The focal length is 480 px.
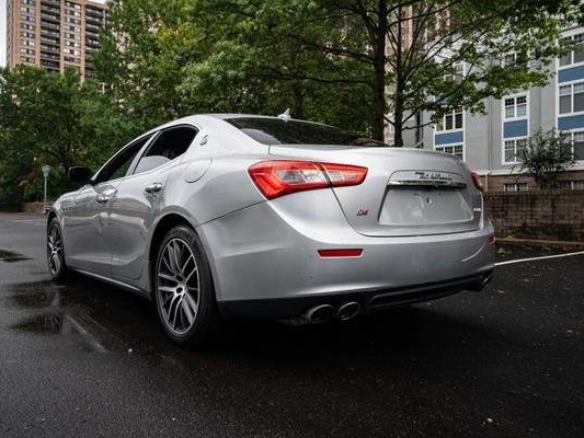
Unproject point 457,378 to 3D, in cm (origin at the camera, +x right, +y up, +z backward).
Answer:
(90, -87, -269)

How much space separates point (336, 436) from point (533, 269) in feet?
19.6

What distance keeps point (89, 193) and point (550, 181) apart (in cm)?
2993

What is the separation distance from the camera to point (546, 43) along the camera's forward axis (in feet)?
45.4

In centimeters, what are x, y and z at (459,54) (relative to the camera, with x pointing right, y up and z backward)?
(480, 473, -1414)

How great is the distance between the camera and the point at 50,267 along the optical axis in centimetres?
572

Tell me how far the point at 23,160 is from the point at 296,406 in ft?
151

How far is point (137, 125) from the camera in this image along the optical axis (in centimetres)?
2353

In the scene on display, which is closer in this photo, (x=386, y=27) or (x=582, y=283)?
(x=582, y=283)

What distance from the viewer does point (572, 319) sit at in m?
4.12

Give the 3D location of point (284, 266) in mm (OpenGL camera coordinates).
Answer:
(-41, -249, -2530)

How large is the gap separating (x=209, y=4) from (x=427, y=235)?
32.2 ft

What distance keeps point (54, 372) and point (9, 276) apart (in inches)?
158

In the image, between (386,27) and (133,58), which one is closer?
(386,27)

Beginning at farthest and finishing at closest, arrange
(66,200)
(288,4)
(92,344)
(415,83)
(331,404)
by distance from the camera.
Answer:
(415,83)
(288,4)
(66,200)
(92,344)
(331,404)

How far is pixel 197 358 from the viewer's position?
2.92 m

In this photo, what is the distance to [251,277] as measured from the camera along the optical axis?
2.64 meters

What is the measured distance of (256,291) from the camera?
2.63 m

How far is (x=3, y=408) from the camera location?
2167 mm

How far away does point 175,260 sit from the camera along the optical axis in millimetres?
3190

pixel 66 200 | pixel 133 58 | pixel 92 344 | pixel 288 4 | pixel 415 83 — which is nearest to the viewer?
pixel 92 344

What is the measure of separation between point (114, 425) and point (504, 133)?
1421 inches

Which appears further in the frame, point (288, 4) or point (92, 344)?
point (288, 4)
